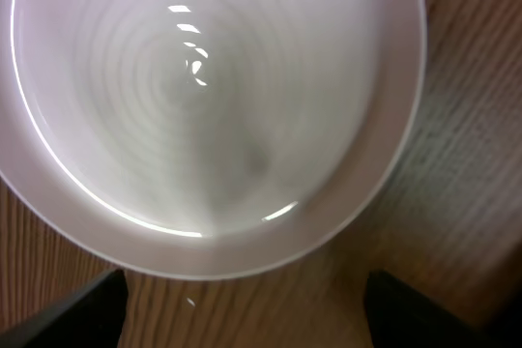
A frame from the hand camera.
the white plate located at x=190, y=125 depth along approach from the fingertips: 72 millimetres
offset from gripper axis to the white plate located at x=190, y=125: 24 millimetres left / 30 millimetres up
